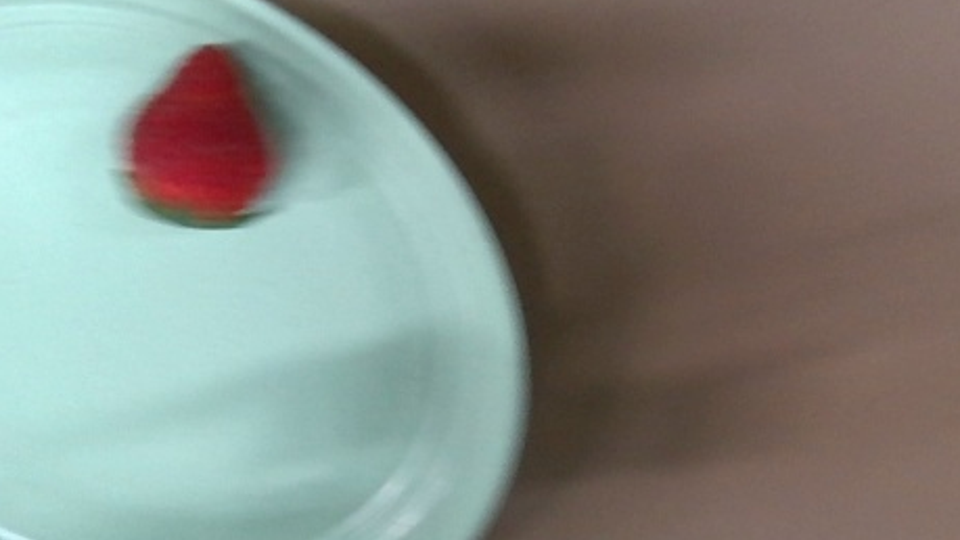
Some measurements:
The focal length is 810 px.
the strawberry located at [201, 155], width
2.8 centimeters
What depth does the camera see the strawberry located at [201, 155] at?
16.8 centimeters
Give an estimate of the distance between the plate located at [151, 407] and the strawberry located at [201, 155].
8.5 centimeters
